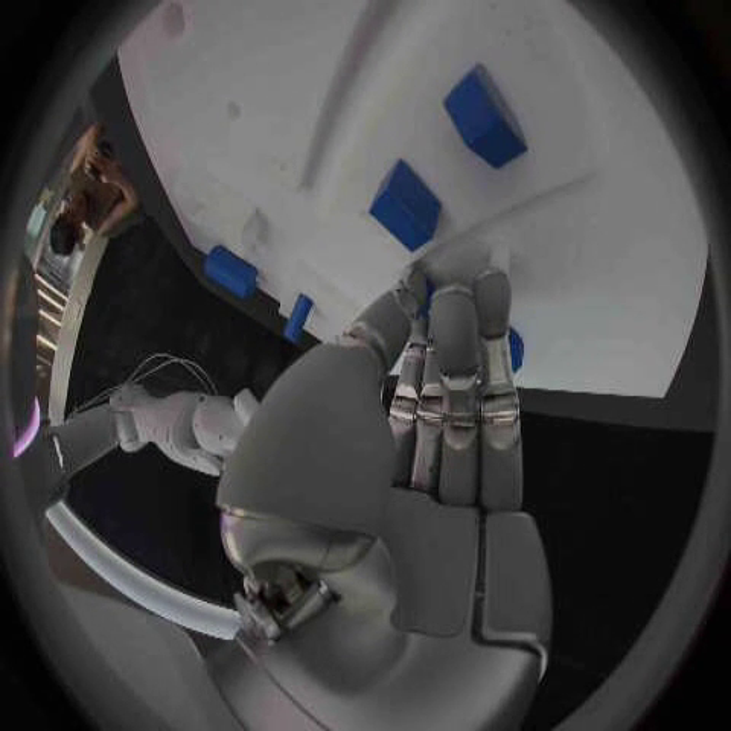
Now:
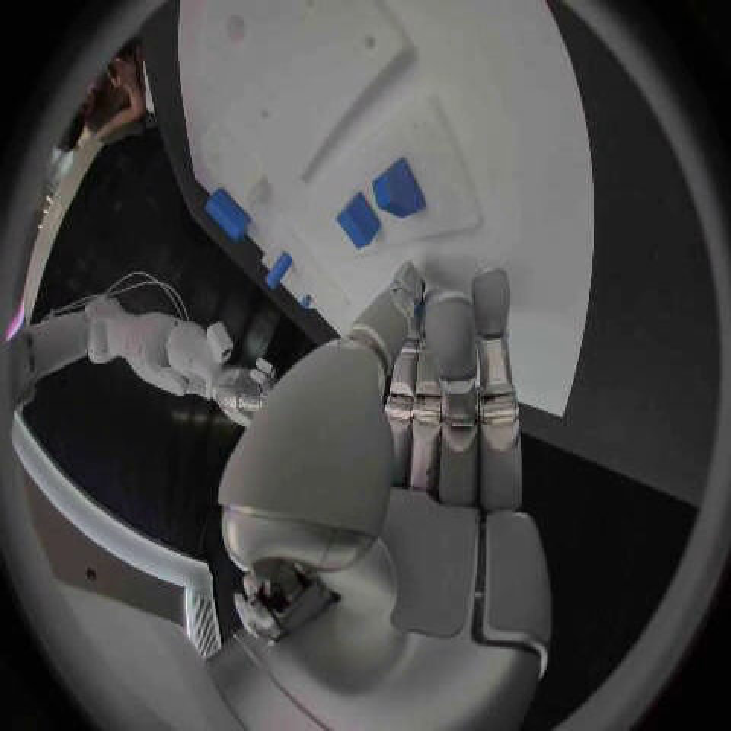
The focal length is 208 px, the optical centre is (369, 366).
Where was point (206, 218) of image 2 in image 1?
[212, 283]
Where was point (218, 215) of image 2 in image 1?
[221, 276]
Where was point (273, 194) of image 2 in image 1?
[272, 225]
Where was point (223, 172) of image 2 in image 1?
[210, 222]
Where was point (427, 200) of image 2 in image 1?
[519, 138]
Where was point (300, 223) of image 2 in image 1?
[313, 250]
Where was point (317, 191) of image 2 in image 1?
[327, 193]
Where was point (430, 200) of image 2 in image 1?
[524, 137]
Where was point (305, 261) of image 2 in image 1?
[329, 297]
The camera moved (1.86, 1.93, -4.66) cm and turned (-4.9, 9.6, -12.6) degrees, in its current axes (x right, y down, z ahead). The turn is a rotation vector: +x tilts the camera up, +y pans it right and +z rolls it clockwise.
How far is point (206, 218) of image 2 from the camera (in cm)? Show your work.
Match in image 1: (212, 283)
Lens distortion: too large to triangulate
Depth by eye: about 38.5 cm
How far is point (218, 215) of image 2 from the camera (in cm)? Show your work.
Match in image 1: (221, 276)
Lens distortion: too large to triangulate
Depth by eye: about 20.4 cm
